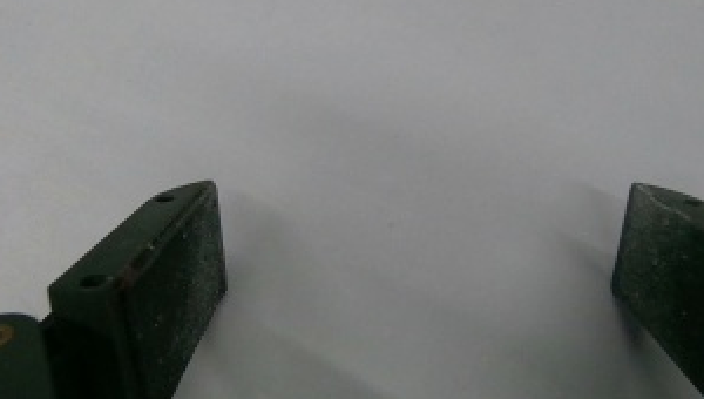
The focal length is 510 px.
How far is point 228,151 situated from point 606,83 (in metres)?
0.092

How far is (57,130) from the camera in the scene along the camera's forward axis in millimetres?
120

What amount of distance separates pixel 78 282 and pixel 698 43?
14.6 centimetres

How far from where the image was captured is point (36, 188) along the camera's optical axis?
113 mm

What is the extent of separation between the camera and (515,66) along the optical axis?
0.124 m

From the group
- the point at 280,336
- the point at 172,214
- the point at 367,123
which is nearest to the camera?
the point at 172,214

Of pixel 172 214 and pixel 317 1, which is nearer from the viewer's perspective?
pixel 172 214

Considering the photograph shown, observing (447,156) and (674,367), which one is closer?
(674,367)

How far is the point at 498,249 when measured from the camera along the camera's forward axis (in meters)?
0.104

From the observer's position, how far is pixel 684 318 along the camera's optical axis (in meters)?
0.072

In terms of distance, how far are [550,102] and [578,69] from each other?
13 millimetres

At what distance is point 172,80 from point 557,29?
9.8 cm

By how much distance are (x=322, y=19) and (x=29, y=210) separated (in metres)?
0.081

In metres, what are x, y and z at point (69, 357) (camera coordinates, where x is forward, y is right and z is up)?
(0.060, -0.032, -0.018)

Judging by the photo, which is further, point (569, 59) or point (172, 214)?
point (569, 59)

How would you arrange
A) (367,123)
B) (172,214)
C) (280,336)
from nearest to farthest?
(172,214), (280,336), (367,123)

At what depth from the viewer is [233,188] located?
0.366ft

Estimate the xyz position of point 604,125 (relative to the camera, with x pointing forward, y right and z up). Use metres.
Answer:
(0.116, 0.059, 0.017)

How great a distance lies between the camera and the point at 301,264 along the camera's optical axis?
0.104m

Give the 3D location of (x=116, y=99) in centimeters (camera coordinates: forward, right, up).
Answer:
(12.3, -5.6, 2.4)

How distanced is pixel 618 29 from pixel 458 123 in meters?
0.053

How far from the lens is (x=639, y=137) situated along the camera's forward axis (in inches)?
4.50

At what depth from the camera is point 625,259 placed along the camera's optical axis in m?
0.088
